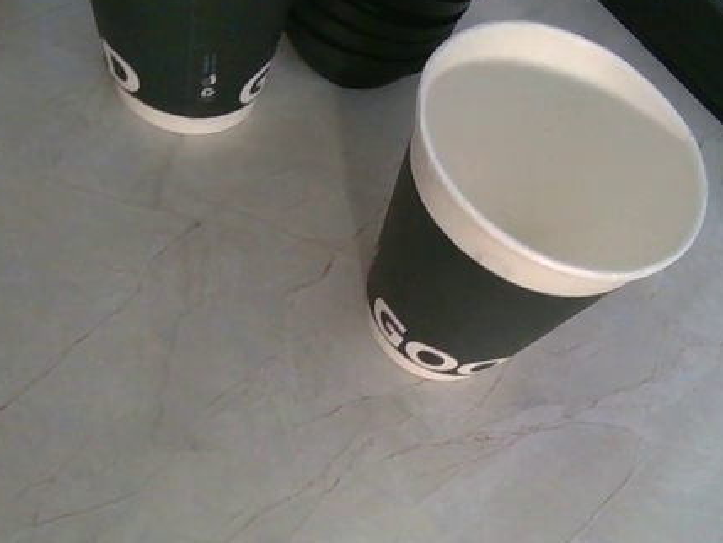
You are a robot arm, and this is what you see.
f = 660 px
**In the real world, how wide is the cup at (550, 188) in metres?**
Around 0.081 metres, I'd say.

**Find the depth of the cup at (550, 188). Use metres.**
Its depth is about 0.219 metres.

